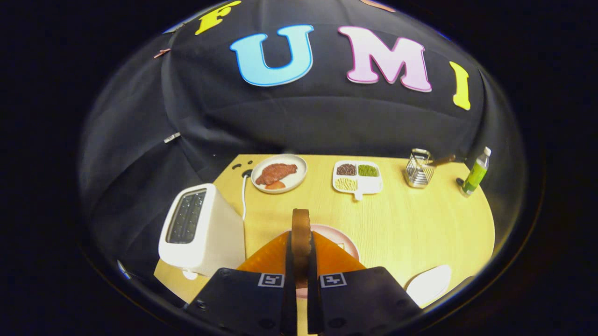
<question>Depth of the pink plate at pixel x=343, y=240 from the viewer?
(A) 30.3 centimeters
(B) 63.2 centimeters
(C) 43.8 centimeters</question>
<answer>A</answer>
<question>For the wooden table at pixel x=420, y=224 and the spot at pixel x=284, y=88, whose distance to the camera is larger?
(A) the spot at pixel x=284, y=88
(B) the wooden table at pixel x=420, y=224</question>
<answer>A</answer>
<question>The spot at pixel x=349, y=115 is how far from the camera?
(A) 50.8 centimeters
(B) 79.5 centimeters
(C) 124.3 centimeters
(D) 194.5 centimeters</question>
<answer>A</answer>
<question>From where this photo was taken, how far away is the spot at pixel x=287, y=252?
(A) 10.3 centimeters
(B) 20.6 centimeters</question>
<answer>A</answer>
